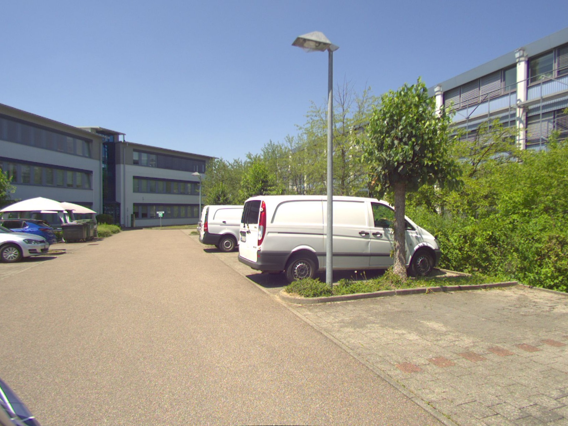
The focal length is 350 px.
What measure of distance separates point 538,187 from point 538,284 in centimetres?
386

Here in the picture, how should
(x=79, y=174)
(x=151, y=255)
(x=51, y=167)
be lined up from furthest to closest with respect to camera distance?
(x=79, y=174), (x=51, y=167), (x=151, y=255)

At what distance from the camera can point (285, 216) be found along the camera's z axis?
23.8 feet

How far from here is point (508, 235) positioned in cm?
830

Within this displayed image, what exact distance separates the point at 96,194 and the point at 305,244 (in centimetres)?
3661

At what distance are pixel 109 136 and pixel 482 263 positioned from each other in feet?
137

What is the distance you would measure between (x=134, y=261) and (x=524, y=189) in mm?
11548

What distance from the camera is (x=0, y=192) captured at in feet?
44.9

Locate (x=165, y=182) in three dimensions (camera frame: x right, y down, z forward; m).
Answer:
(-15.74, -3.91, 46.77)

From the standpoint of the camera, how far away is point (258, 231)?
7156 mm

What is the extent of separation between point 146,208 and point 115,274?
37412mm

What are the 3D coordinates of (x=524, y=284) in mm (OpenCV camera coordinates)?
(4954, 1427, 7371)

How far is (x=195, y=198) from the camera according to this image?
51.2 m

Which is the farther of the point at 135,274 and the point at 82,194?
the point at 82,194

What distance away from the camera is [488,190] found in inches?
426

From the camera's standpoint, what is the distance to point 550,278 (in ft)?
23.0

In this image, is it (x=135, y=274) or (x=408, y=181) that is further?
(x=135, y=274)

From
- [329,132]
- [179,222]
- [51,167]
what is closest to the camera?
[329,132]

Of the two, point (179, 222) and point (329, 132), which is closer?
point (329, 132)

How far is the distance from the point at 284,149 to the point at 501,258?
31864 millimetres

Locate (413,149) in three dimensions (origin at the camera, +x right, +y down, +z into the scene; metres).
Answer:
(2.19, -1.05, 6.03)

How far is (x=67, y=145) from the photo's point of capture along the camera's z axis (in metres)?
33.7

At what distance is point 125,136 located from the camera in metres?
41.3
